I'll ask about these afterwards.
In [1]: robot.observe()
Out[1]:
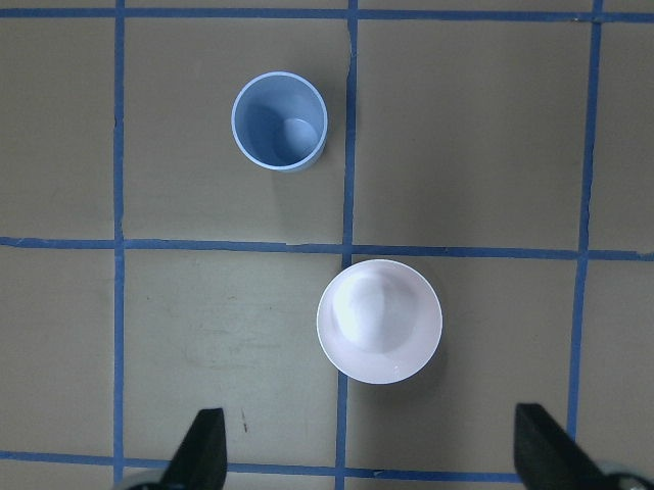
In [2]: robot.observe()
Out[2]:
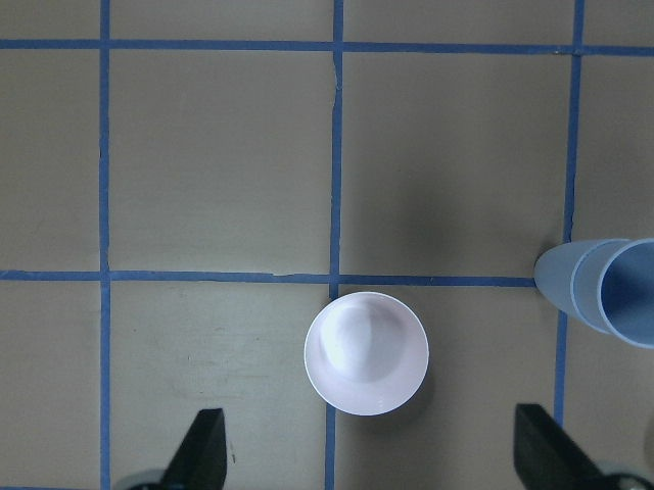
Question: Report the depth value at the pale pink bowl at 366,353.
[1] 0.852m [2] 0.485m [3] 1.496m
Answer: [2] 0.485m

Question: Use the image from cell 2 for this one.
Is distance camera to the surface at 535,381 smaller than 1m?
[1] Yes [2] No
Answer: [1] Yes

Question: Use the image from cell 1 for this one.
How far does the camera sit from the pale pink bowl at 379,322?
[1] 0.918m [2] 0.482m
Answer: [2] 0.482m

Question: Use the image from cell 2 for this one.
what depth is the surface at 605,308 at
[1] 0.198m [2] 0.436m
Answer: [2] 0.436m

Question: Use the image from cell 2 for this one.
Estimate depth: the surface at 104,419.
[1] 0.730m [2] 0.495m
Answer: [2] 0.495m

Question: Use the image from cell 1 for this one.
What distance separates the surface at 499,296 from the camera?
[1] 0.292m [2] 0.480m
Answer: [2] 0.480m

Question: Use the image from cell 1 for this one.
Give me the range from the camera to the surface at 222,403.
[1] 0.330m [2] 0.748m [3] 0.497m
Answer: [3] 0.497m

